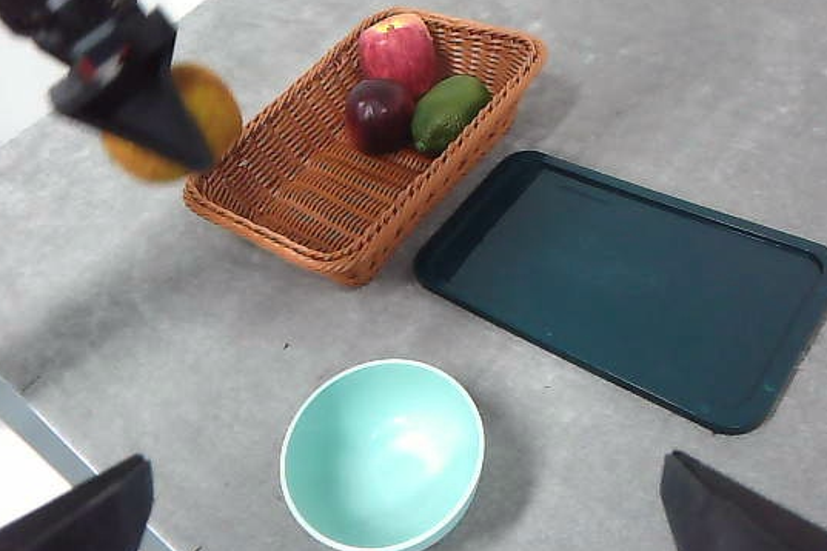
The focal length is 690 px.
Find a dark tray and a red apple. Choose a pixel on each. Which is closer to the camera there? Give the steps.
Dark tray: at (627, 288), depth ≈ 48.9 cm
Red apple: at (398, 53), depth ≈ 60.0 cm
Compare the depths: 48.9 < 60.0
Answer: dark tray
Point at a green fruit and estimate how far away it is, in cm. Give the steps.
Pixel: (447, 113)
Opposite edges: (413, 142), (478, 78)
Size in pixels = √((478 - 413)² + (142 - 78)²) = 91 px
True size ≈ 7.4 cm
Distance = focal length × true size / size in pixels = 690 × 7.4 / 91 = 56.1 cm
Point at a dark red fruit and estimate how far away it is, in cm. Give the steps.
Pixel: (378, 113)
Opposite edges: (380, 79), (380, 154)
Size in pixels = 154 - 79 = 75 px
True size ≈ 6.1 cm
Distance = focal length × true size / size in pixels = 690 × 6.1 / 75 = 56.1 cm
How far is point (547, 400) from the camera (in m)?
0.453
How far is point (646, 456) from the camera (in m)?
0.418
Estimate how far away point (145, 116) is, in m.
0.388
